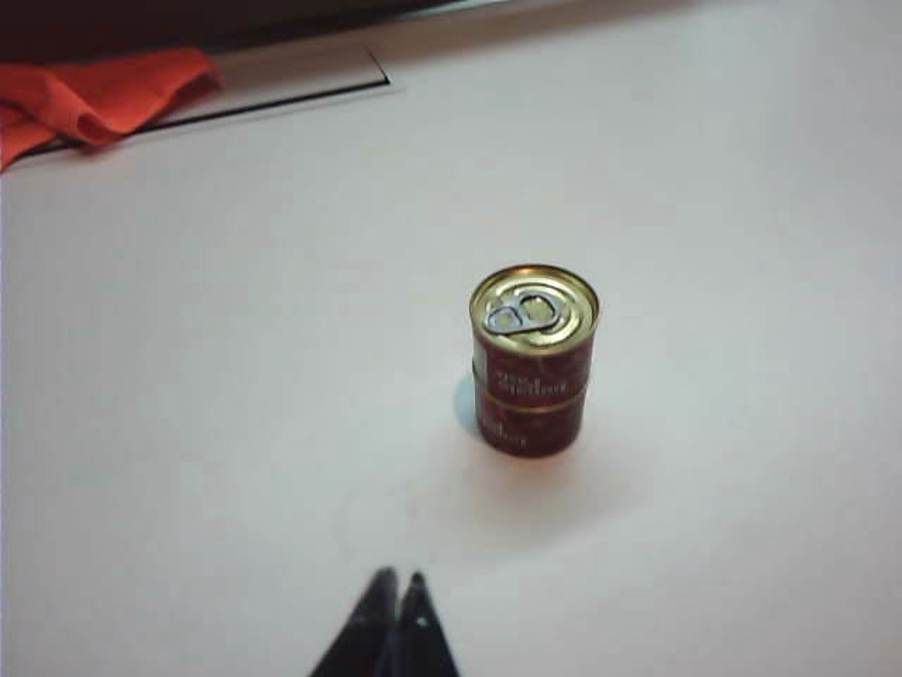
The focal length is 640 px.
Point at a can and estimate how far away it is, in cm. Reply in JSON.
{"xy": [533, 310], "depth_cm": 26.2}
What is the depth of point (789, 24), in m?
0.641
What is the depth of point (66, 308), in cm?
38.8
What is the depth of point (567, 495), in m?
0.286
